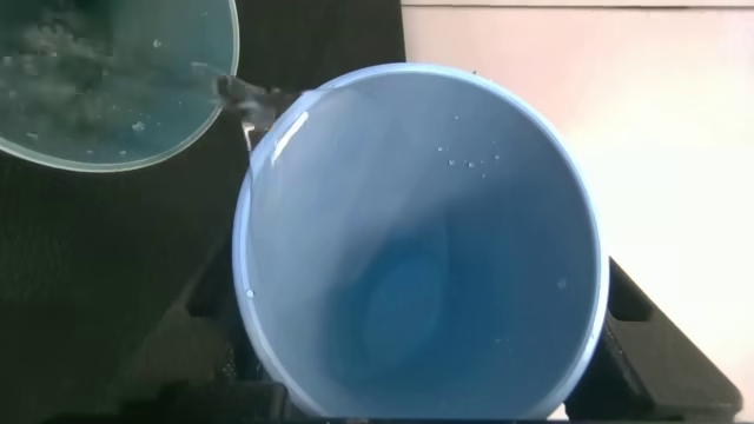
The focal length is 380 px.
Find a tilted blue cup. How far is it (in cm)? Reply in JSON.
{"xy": [420, 240], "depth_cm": 12.6}
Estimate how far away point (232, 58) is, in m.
0.114
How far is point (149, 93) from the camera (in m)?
0.134
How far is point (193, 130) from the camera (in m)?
0.112
